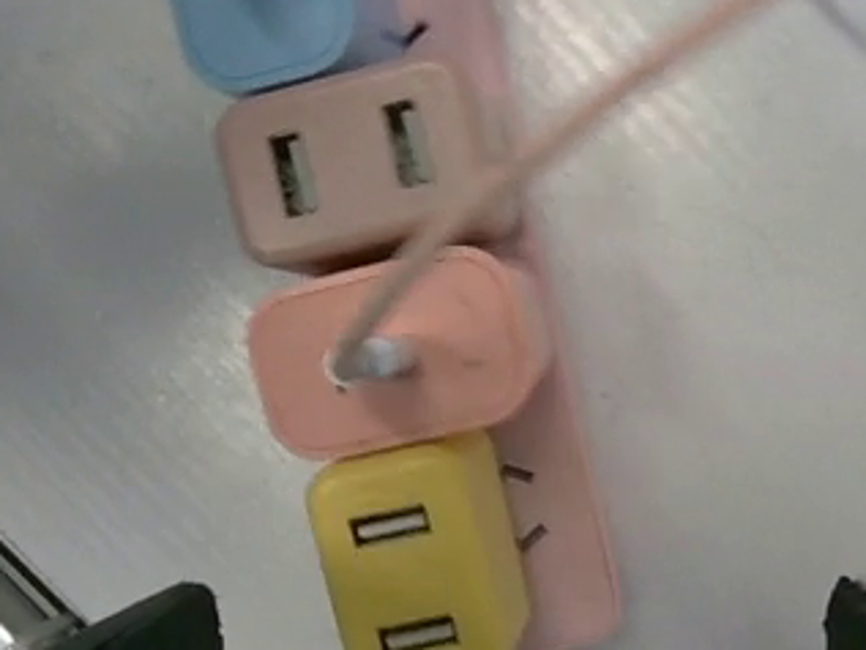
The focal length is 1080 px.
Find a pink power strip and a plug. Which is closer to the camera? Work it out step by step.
Pink power strip: pixel (561, 574), depth ≈ 21.3 cm
Plug: pixel (342, 159), depth ≈ 16.1 cm
Comparison: 16.1 < 21.3
Closer: plug
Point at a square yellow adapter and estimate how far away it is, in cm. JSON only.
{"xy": [413, 528], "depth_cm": 16.8}
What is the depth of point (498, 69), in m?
0.206
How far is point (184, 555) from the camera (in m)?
0.247
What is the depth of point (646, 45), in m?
0.225
